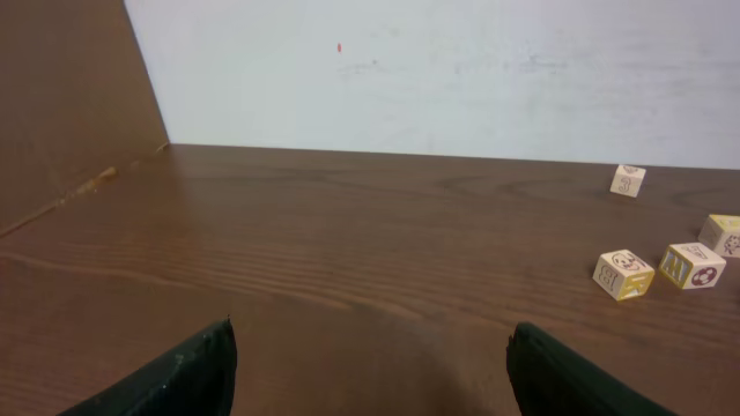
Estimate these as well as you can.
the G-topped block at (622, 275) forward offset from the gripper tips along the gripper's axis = 7 in
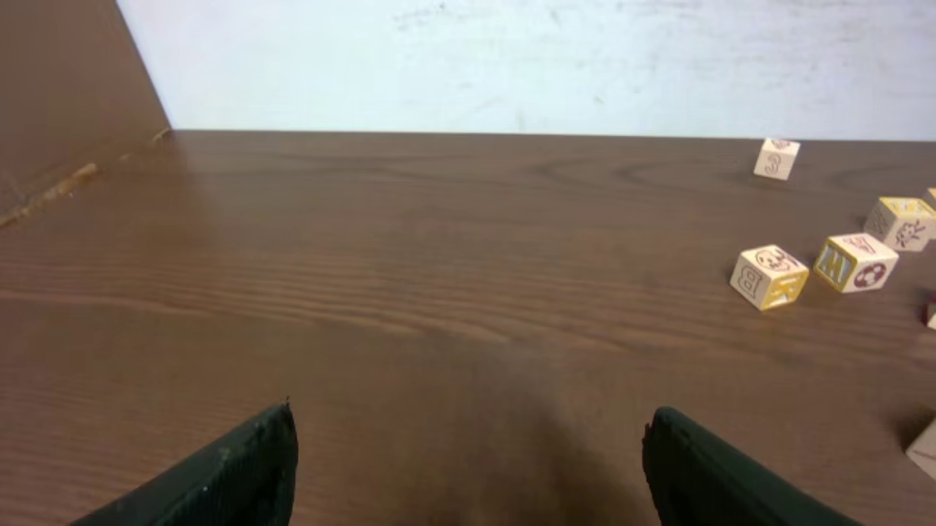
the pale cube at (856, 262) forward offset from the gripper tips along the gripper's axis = 8 in
